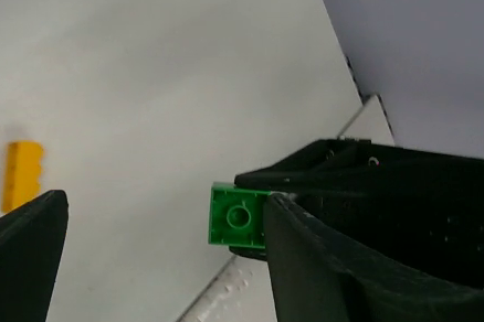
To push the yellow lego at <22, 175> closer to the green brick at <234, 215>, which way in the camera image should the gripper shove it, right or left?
Right

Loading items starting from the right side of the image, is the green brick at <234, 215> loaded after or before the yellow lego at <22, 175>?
Before

